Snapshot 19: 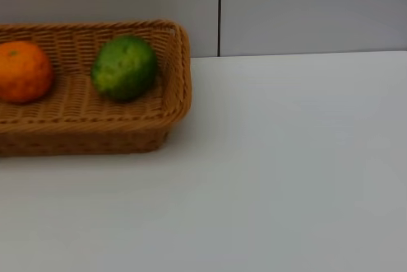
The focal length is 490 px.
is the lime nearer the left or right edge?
left
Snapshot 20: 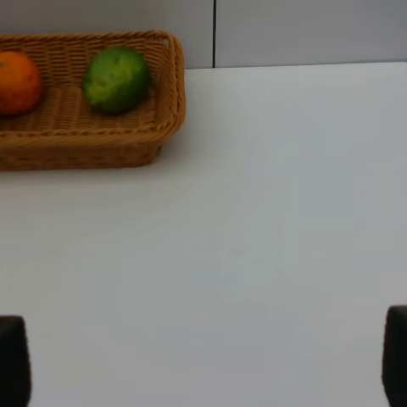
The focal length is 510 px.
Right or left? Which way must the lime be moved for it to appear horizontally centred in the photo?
right
